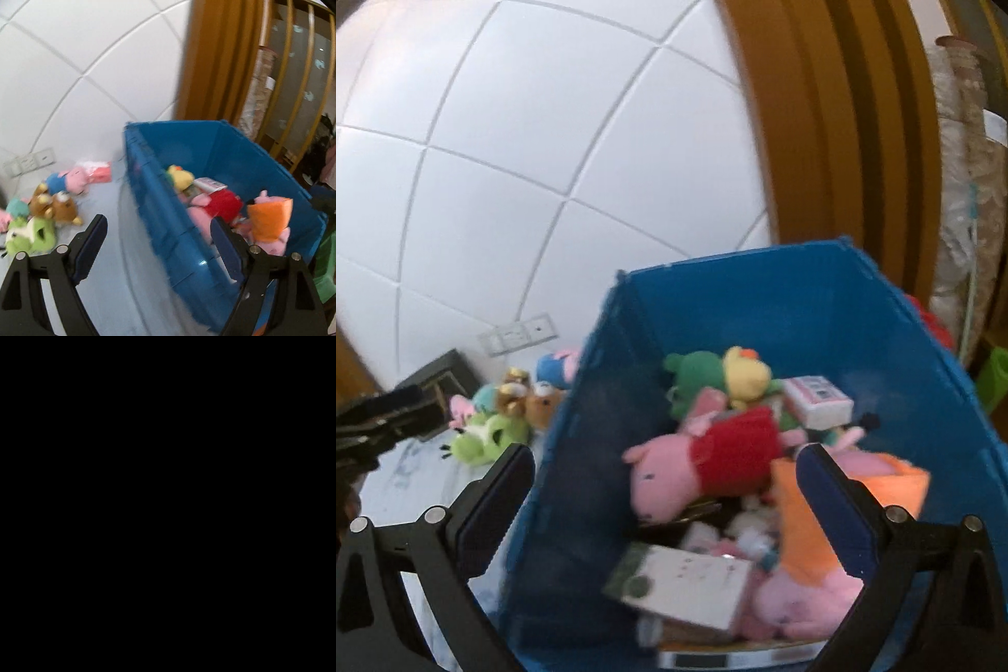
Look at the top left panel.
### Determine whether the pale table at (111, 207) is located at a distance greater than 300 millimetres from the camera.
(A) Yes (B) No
(A)

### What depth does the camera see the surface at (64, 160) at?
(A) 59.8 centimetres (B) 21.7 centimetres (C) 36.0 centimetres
(A)

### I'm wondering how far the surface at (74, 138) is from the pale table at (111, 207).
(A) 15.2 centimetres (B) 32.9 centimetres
(B)

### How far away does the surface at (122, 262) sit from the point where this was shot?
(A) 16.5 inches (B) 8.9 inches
(A)

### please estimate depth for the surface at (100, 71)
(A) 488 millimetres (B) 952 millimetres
(A)

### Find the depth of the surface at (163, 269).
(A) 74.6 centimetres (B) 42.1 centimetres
(B)

